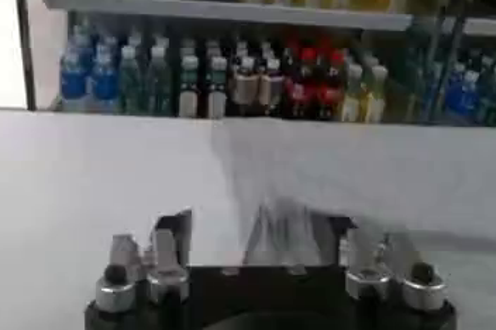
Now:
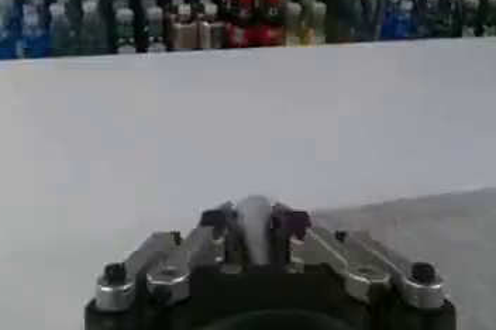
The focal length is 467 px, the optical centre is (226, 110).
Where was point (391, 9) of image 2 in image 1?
[455, 78]
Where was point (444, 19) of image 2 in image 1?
out of view
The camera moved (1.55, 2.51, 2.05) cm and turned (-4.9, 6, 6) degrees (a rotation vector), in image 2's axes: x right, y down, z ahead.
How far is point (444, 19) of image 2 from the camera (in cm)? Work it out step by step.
Match in image 1: out of view, so can't triangulate
Estimated depth ≈ 132.6 cm
